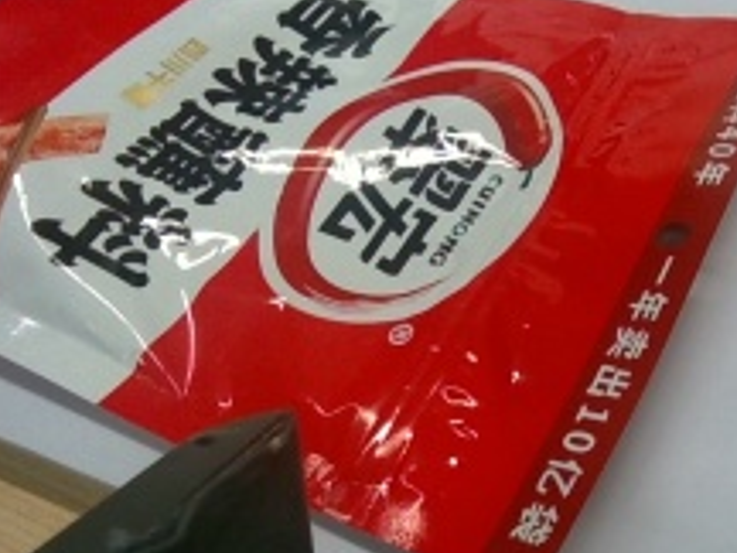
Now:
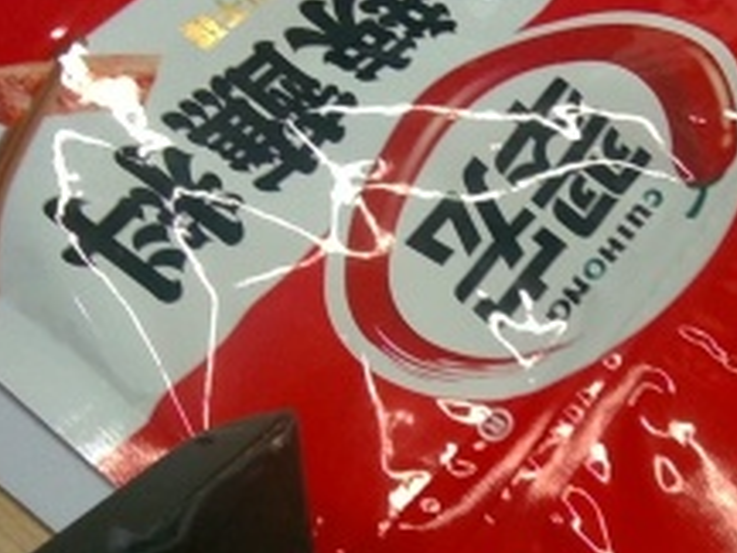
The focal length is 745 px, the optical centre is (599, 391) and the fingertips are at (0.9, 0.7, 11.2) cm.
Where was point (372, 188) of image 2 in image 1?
[288, 195]
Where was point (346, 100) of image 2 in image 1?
[258, 137]
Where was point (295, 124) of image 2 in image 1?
[220, 157]
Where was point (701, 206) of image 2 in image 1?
[529, 181]
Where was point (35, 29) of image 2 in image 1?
[5, 101]
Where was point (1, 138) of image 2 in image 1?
out of view
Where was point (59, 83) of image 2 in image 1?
[30, 138]
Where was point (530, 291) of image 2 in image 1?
[415, 249]
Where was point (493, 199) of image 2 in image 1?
[380, 194]
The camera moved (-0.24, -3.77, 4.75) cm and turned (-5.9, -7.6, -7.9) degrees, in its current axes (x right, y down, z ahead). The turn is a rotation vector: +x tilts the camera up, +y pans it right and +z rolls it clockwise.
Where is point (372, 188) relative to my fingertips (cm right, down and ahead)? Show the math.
Match in image 1: (288, 195)
Lens distortion: small
Corrected for the turn = (288, 195) rotated by (5.9, 7.6, 7.9) degrees = (424, 87)
Disparity in y = 87 - 188 = -101 px
Pixels from centre = 87 - 391 = -304 px
Depth = (focal length * move down - pixels from centre * move ahead) / disparity = (745 * (-3.77) - (-304) * 4.75) / (-101) = (-2808.65 - (-1444)) / (-101) = -1364.65 / (-101) = 13.5 cm
Right of the camera = (x - centre x) * depth / focal length = (372 - 599) * 13.5 / 745 = -4.1 cm
Down from the camera = (y - centre y) * depth / focal length = (188 - 391) * 13.5 / 745 = -3.7 cm
Offset = (right, down, depth) - fingertips = (-4.1, -3.7, 13.5) - (0.9, 0.7, 11.2) = (-5.0, -4.4, 2.3) cm
Between the fingers? no
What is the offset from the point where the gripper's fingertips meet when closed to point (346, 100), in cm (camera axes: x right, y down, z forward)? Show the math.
Match in image 1: (258, 137)
Lens distortion: small
Corrected for the turn = (258, 137) rotated by (5.9, 7.6, 7.9) degrees = (402, 24)
Disparity in y = 24 - 100 = -76 px
Pixels from centre = 24 - 391 = -367 px
Depth = (focal length * move down - pixels from centre * move ahead) / disparity = (745 * (-3.77) - (-367) * 4.75) / (-76) = (-2808.65 - (-1743.25)) / (-76) = -1065.4 / (-76) = 14.0 cm
Right of the camera = (x - centre x) * depth / focal length = (346 - 599) * 14.0 / 745 = -4.8 cm
Down from the camera = (y - centre y) * depth / focal length = (100 - 391) * 14.0 / 745 = -5.5 cm
Offset = (right, down, depth) - fingertips = (-4.8, -5.5, 14.0) - (0.9, 0.7, 11.2) = (-5.7, -6.2, 2.8) cm
Between the fingers? no
